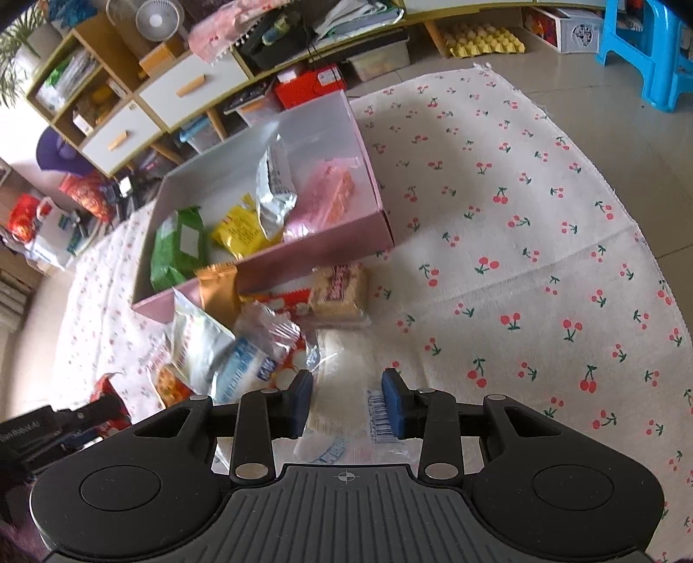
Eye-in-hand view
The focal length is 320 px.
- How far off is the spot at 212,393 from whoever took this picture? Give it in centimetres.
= 21.1
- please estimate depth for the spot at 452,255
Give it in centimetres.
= 22.2
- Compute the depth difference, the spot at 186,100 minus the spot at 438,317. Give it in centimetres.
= 64.3
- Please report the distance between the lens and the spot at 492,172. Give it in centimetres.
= 23.7
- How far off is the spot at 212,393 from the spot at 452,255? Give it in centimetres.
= 19.8
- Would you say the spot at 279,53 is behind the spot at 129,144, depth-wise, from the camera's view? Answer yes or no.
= No
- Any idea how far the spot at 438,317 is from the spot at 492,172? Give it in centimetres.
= 13.7
